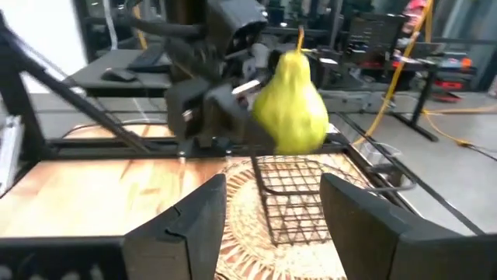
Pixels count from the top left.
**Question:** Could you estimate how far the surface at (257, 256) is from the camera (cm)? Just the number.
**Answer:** 37.3

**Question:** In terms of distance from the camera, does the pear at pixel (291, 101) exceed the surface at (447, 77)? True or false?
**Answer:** False.

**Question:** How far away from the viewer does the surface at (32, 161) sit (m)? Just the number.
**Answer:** 0.536

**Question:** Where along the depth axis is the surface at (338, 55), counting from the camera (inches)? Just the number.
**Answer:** 86.9

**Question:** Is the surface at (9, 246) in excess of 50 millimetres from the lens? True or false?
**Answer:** False.

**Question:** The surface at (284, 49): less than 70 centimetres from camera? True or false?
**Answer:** True.

